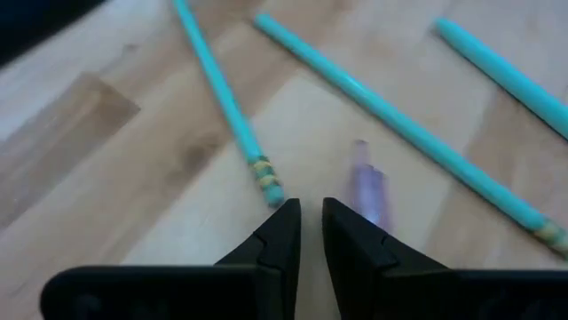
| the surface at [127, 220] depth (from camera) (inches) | 4.3 |
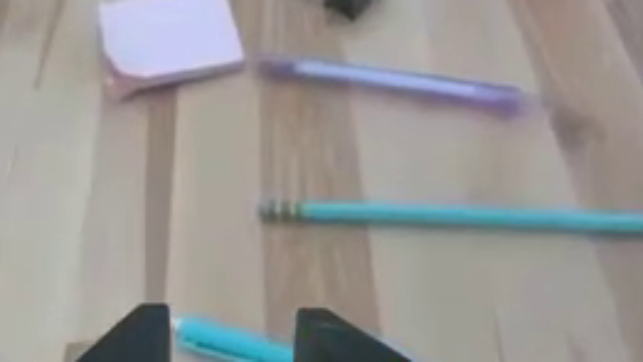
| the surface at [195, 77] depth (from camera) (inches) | 17.1 |
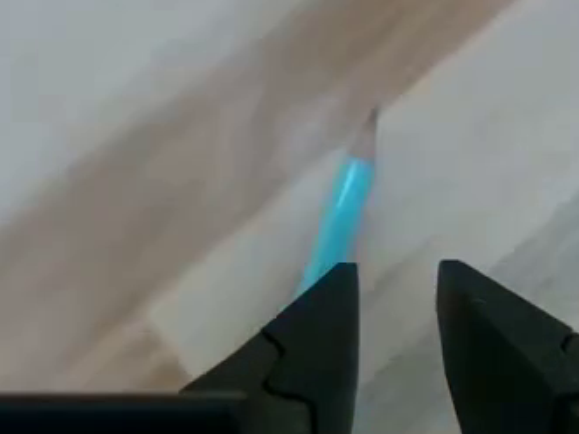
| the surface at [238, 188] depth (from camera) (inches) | 5.2 |
